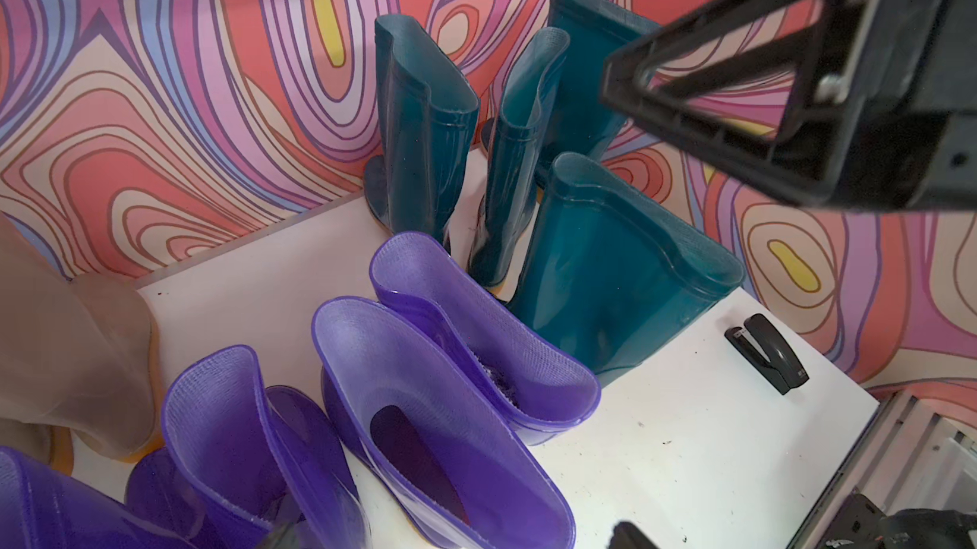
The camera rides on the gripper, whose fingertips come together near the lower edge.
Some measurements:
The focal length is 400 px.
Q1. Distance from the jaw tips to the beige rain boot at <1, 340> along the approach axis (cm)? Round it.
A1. 16

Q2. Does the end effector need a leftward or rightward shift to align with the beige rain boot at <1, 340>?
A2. left

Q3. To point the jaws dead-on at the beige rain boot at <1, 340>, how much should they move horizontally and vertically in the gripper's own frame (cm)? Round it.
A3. left: 29, down: 4

